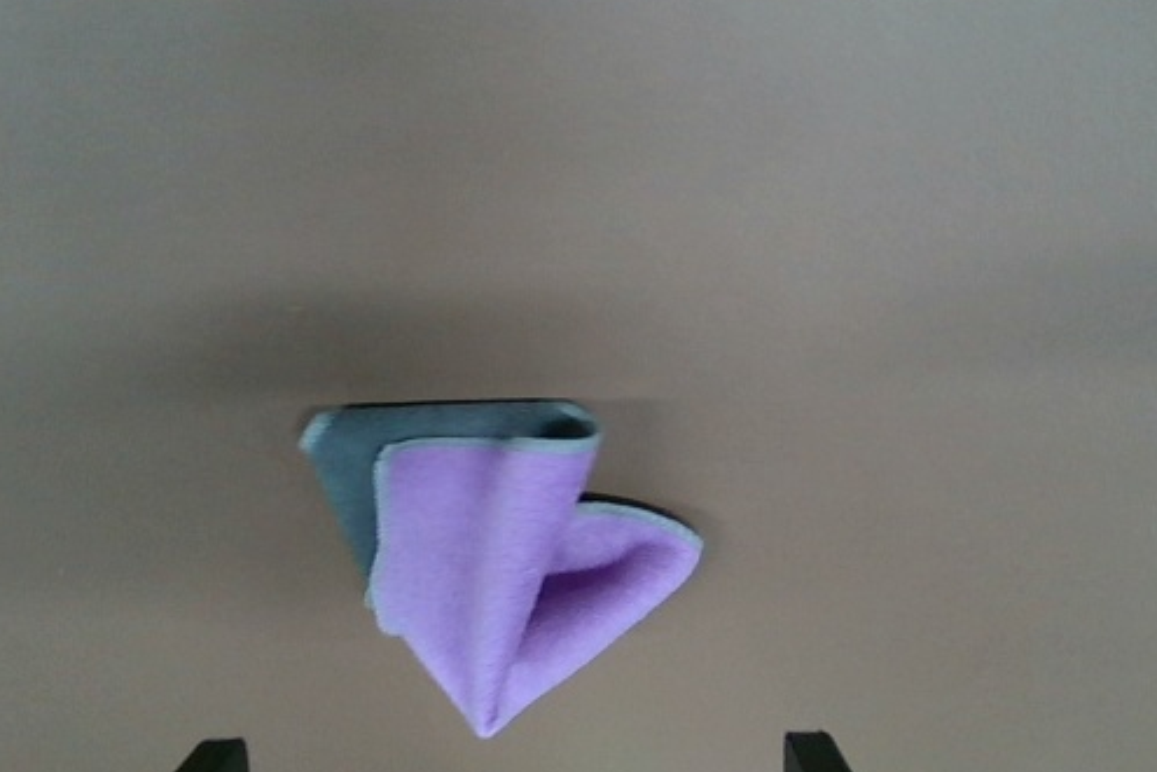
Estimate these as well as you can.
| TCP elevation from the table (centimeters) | 19.5 |
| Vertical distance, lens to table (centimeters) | 30.5 |
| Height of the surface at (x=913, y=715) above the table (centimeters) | 0.0 |
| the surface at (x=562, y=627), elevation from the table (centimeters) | 2.8 |
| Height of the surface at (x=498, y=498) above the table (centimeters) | 2.7 |
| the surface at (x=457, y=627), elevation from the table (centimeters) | 3.5 |
